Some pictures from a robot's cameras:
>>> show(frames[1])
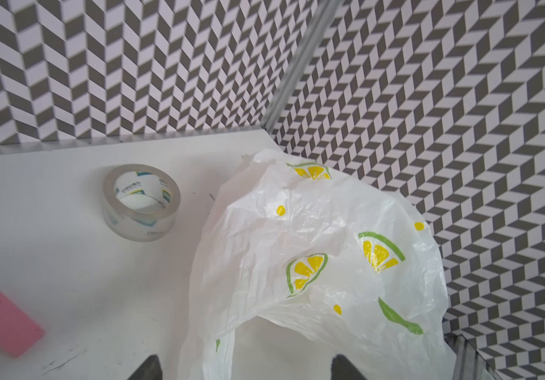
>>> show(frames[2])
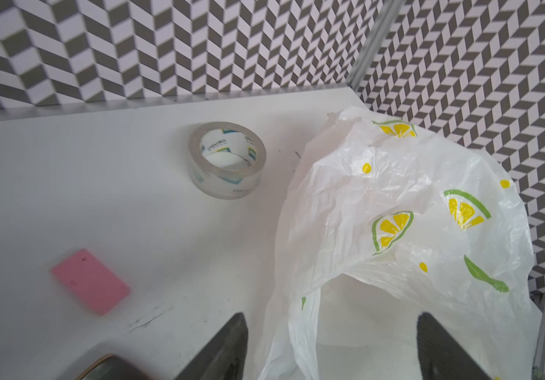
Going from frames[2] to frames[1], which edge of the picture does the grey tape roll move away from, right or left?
right
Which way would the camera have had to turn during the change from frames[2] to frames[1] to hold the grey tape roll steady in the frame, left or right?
left
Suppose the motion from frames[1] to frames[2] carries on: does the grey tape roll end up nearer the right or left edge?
right
